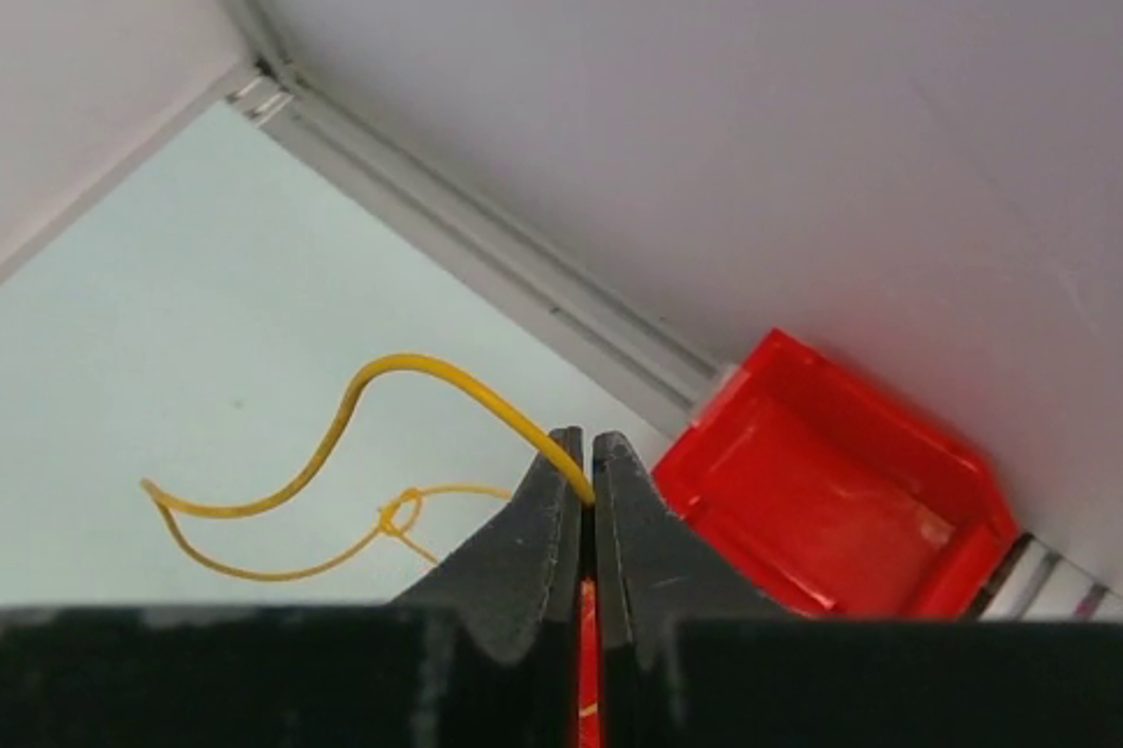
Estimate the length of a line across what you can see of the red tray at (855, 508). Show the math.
Actual size ≈ 18.0 cm
Opposite edges: (711, 406), (973, 594)
Apparent size = sqrt((973 - 711)^2 + (594 - 406)^2) = 322 px
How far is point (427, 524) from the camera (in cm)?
59.0
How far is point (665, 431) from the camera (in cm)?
61.3
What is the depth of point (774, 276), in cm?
51.4
